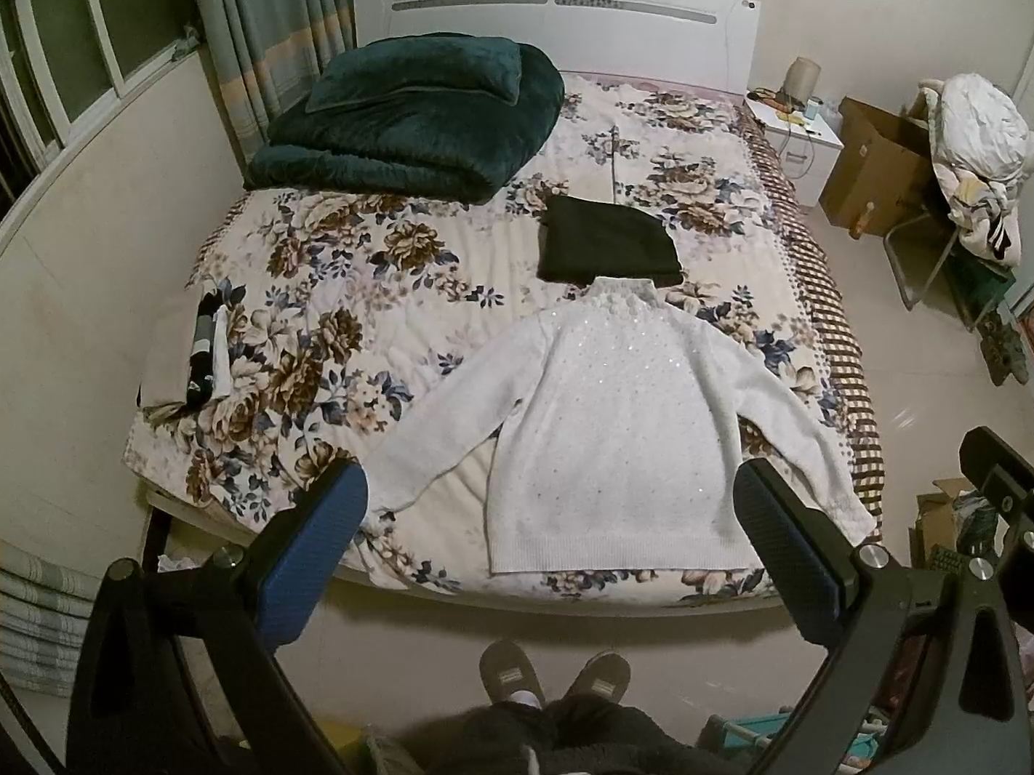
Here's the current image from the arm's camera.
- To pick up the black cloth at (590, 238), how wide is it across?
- 28.7 cm
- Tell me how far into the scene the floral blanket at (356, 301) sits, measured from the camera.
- 86.9 cm
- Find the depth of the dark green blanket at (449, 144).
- 100.3 cm
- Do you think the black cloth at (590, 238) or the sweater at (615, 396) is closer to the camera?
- the sweater
